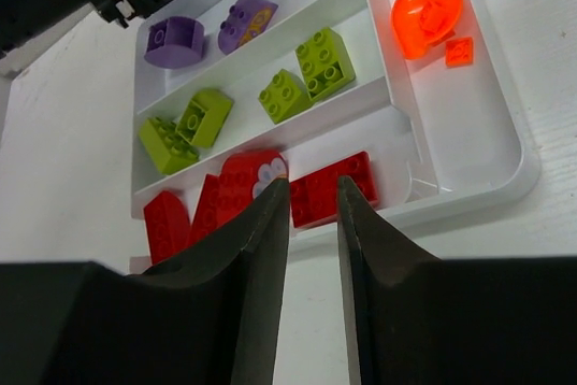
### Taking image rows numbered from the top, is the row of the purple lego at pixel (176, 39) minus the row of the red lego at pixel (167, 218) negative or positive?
negative

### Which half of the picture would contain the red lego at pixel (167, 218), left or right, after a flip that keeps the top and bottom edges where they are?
right

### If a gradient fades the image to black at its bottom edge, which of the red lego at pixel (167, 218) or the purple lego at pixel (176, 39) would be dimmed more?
the red lego

